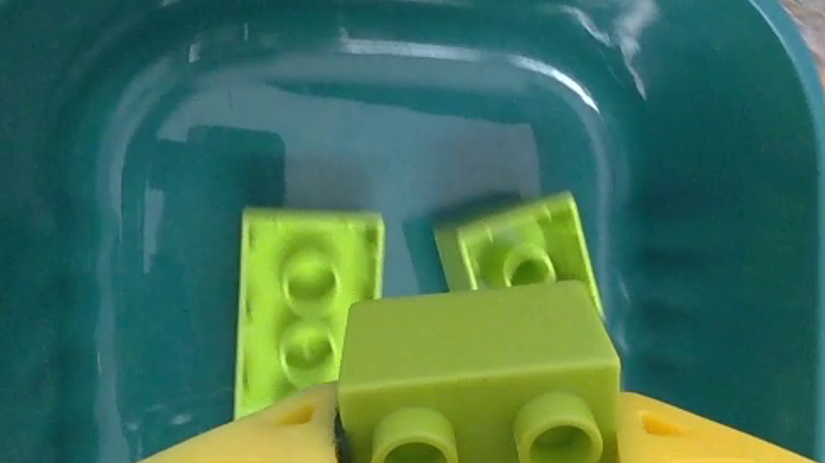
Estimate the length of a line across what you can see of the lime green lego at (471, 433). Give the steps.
True size ≈ 3.0 cm
Endpoints: (348, 436), (615, 430)
Size in the image = √((615 − 348)² + (436 − 430)²) = 267 px
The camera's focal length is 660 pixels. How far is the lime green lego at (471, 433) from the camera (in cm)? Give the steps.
Depth = focal length × true size / size in the image = 660 × 3.0 / 267 = 7.4 cm
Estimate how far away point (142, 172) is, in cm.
14.8
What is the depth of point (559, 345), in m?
0.074
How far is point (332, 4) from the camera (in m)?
0.148
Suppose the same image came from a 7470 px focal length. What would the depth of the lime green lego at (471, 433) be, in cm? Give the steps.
Depth = focal length × true size / size in the image = 7470 × 3.0 / 267 = 83.9 cm
